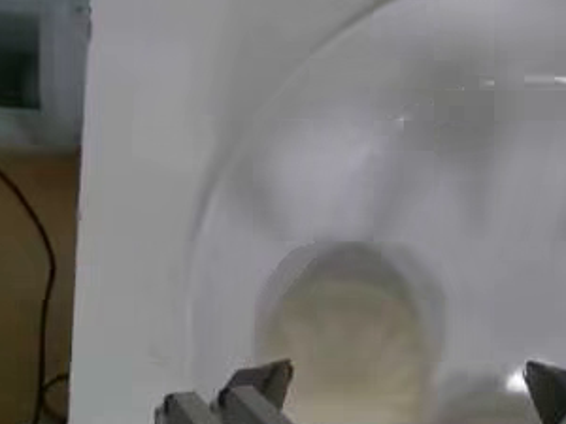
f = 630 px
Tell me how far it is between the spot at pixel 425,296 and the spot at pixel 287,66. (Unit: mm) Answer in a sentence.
The estimated distance from the spot at pixel 287,66 to the spot at pixel 425,296 is 129 millimetres.
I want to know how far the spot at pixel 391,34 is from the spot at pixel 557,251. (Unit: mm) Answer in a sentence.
The distance from the spot at pixel 391,34 to the spot at pixel 557,251 is 127 millimetres.
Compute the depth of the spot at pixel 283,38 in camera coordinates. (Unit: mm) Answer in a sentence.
From where the picture was taken, the spot at pixel 283,38 is about 307 millimetres away.
